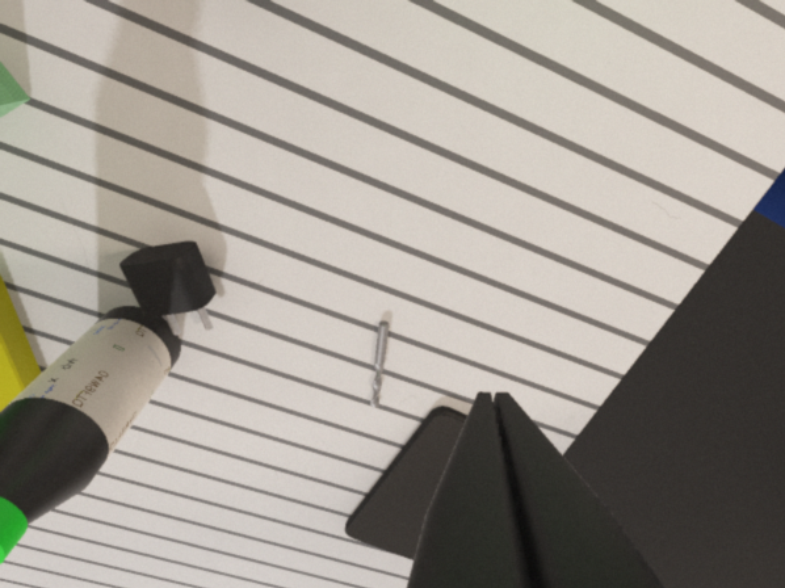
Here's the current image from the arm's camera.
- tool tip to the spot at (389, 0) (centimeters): 18.6
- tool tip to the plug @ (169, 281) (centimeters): 19.8
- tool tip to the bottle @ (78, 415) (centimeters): 19.4
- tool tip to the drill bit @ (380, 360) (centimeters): 18.0
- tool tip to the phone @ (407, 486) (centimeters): 24.6
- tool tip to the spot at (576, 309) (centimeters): 18.2
